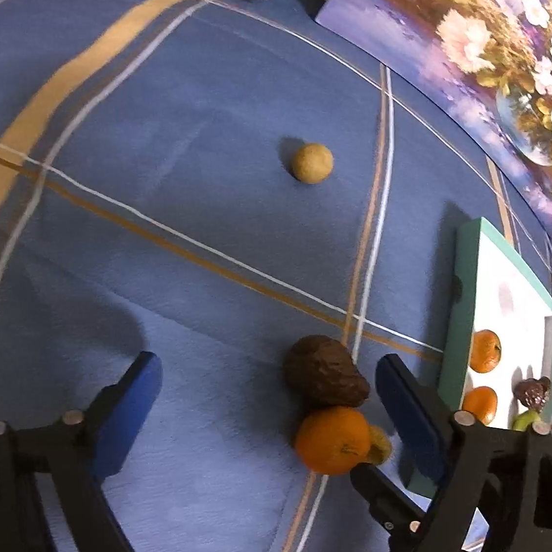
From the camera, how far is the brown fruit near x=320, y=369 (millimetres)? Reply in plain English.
From the lens, the brown fruit near x=320, y=369 is about 127 mm away.

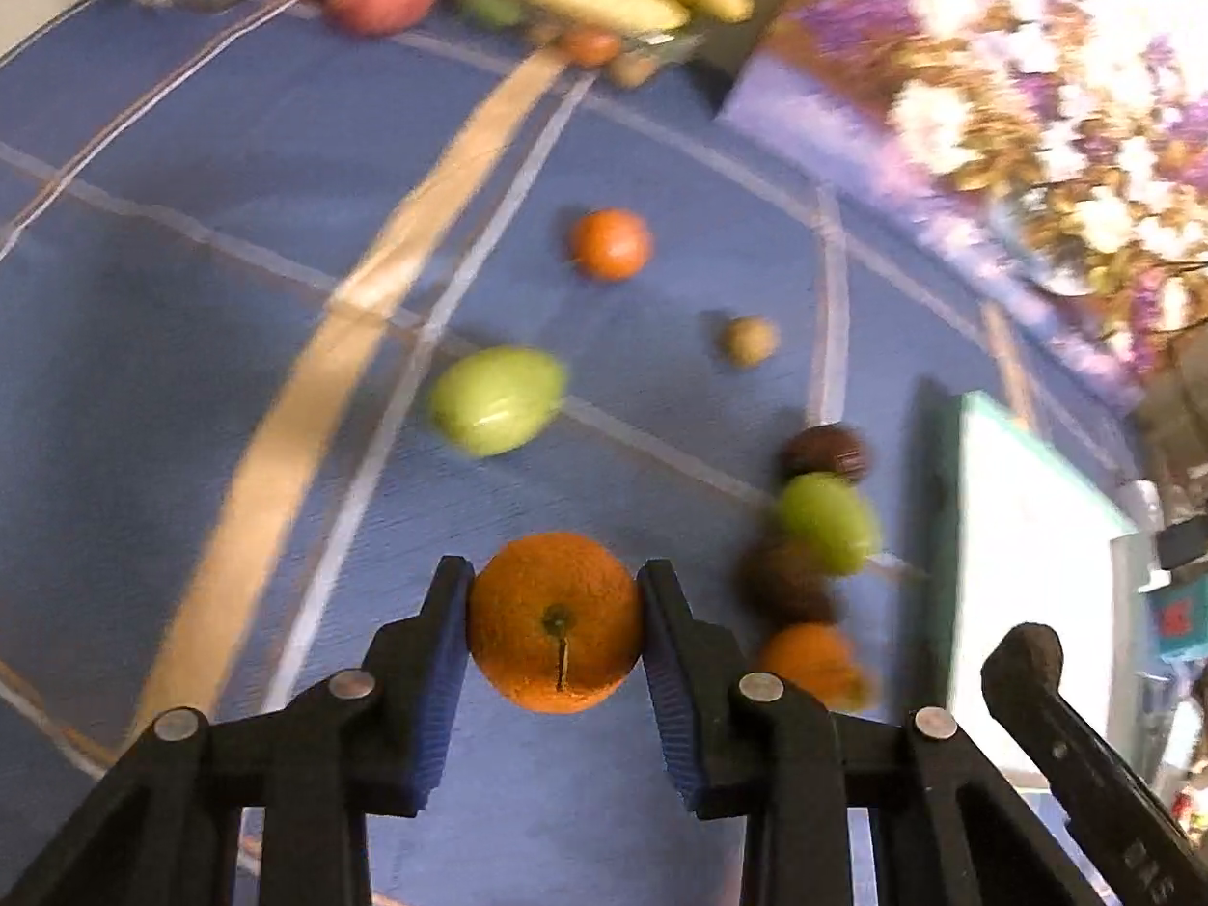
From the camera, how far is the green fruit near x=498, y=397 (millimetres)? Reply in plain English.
From the lens, the green fruit near x=498, y=397 is about 208 mm away.

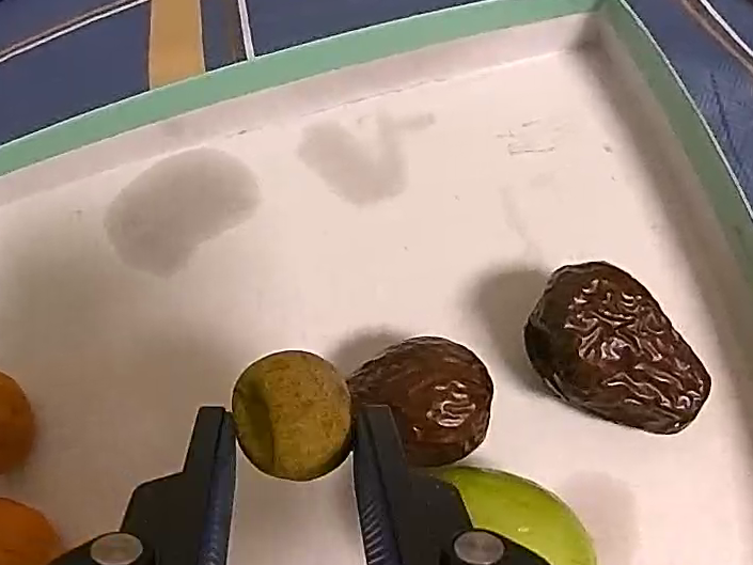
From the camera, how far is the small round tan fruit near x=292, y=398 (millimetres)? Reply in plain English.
From the lens, the small round tan fruit near x=292, y=398 is about 116 mm away.

